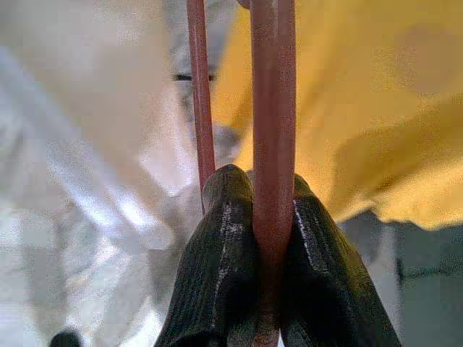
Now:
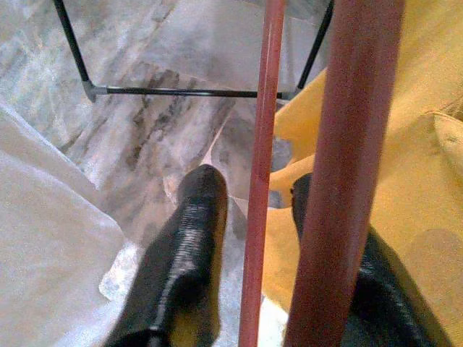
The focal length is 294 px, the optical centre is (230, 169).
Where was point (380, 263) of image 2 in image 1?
on the gripper
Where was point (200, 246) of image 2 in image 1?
on the gripper
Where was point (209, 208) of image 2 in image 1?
on the gripper
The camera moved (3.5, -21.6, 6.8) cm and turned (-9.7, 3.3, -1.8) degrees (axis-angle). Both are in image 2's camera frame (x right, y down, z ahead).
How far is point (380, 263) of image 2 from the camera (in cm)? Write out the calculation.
Same point in image 1: it moves with the camera, so can't triangulate
Estimated depth ~ 6.3 cm
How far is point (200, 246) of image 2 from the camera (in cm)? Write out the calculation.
Same point in image 1: it moves with the camera, so can't triangulate
Estimated depth ~ 6.1 cm
